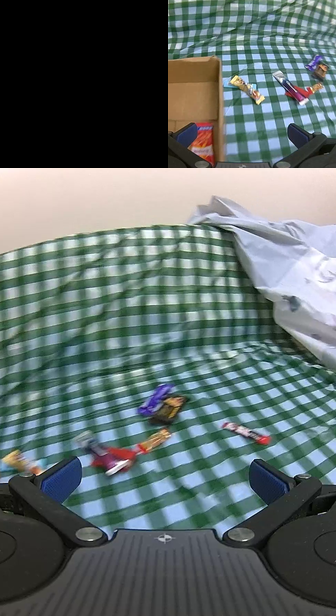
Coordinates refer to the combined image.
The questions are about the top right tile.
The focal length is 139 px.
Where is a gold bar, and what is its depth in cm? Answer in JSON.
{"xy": [247, 89], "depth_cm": 43.6}
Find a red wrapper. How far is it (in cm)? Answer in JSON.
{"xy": [302, 92], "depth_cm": 45.3}
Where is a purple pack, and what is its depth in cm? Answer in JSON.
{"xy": [314, 62], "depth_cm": 51.8}
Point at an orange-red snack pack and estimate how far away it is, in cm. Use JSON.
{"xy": [203, 141], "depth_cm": 31.9}
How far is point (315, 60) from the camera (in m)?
0.52
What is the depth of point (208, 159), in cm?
29.3
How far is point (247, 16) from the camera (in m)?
0.51
